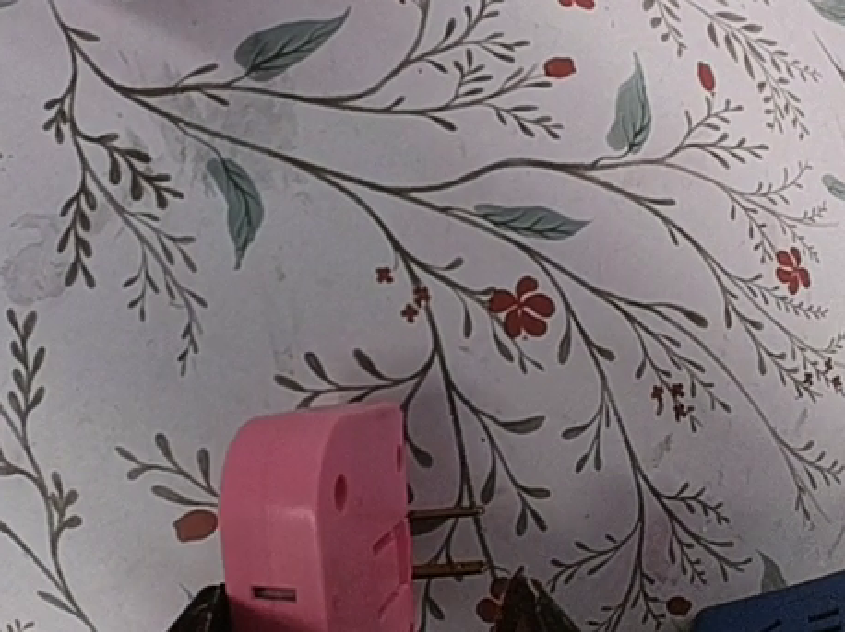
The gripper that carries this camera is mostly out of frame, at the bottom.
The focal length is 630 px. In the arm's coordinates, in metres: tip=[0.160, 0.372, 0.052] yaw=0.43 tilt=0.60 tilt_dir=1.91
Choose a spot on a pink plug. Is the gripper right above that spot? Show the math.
Pink plug: pixel (318, 590)
Spot straight below the gripper: (369, 612)
Gap right in the image ~ -0.007 m
Gap up in the image ~ 0.008 m
Image right, in the arm's axes = (cos(yaw), sin(yaw)) = (cos(0.43), sin(0.43)) = (0.909, 0.417)
Image up, in the arm's axes = (-sin(yaw), cos(yaw)) = (-0.417, 0.909)
Move = gap right * image right + gap up * image up = -0.007 * (0.909, 0.417) + 0.008 * (-0.417, 0.909) = (-0.010, 0.004) m
New position = tip + move = (0.160, 0.372) + (-0.010, 0.004) = (0.150, 0.376) m
Distance to move = sqrt((-0.010)**2 + 0.004**2) = 0.011 m
Lined up (within 0.02 m)? 0.011 < 0.02, so yes
